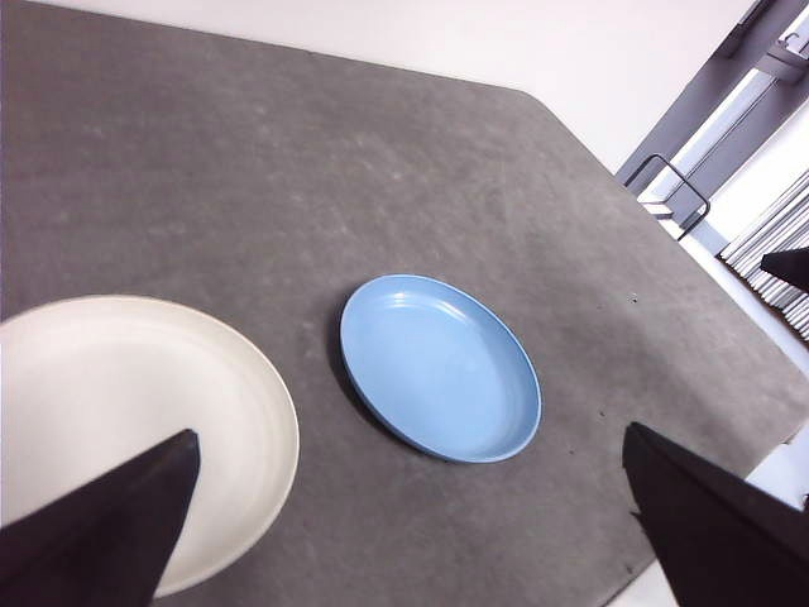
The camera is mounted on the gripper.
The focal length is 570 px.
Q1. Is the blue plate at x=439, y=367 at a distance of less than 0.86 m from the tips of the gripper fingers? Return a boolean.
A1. True

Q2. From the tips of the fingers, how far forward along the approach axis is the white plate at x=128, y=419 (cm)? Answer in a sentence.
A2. Ignoring sideways offset, the white plate at x=128, y=419 is ahead of the fingertips along the approach axis by 21.7 cm.

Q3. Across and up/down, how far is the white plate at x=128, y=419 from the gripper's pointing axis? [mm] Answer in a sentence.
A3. In the gripper frame, pointing the fingers straight at the white plate at x=128, y=419 calls for a shift of 185 mm to the left and 128 mm down.

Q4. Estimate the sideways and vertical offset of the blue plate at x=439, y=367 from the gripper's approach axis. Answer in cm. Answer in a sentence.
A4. The alignment correction needed for the blue plate at x=439, y=367 in gripper coordinates is 2.2 cm to the right and 16.8 cm down.

